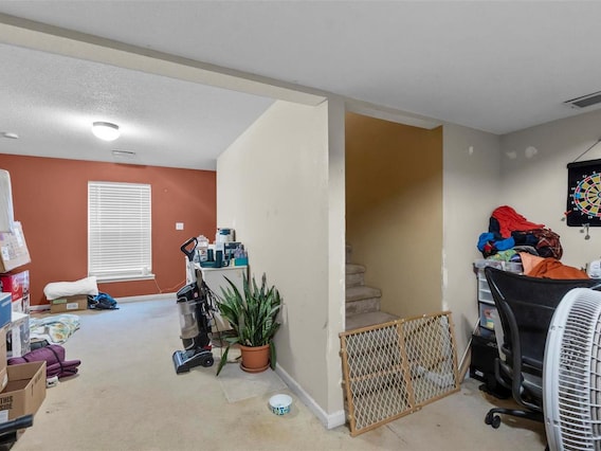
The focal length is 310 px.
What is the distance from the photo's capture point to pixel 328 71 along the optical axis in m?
1.74

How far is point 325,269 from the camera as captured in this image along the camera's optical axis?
2055 mm

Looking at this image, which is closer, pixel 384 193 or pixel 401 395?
pixel 401 395

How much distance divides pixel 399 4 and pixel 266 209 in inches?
80.7

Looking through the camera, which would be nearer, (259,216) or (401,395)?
(401,395)

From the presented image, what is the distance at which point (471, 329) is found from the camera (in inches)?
106

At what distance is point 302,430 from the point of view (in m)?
1.97

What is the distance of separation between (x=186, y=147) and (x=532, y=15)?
12.6 feet

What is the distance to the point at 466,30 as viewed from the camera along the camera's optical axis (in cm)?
134

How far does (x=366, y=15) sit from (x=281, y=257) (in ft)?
6.08

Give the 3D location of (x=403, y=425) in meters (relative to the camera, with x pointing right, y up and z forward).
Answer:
(0.68, -1.31, 2.01)

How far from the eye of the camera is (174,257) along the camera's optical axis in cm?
558

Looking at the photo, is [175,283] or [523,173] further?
[175,283]

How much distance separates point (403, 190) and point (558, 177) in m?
1.22

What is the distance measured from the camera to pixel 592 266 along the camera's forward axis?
2126 millimetres

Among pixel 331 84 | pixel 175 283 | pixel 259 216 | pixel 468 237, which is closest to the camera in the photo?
pixel 331 84

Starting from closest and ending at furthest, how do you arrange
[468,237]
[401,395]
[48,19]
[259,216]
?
[48,19]
[401,395]
[468,237]
[259,216]

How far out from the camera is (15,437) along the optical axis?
1.12 meters

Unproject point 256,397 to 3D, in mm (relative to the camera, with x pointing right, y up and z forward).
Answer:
(-327, -1298, 2360)

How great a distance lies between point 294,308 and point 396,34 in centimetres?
194

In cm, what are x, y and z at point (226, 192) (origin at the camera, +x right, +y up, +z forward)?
(-101, 46, 435)

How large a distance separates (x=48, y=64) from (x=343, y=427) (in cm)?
302

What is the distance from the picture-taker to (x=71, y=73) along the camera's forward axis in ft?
7.15
